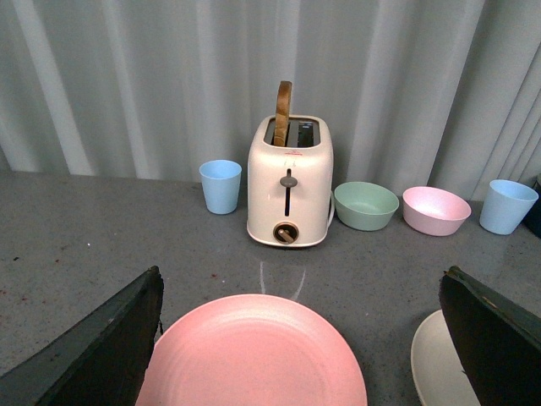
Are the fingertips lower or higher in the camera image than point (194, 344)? higher
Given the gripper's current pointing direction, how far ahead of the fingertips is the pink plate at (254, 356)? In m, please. ~0.174m
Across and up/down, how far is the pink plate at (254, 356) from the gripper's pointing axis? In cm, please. left 2.6cm / down 27.4cm
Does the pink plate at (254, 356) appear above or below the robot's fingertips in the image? below
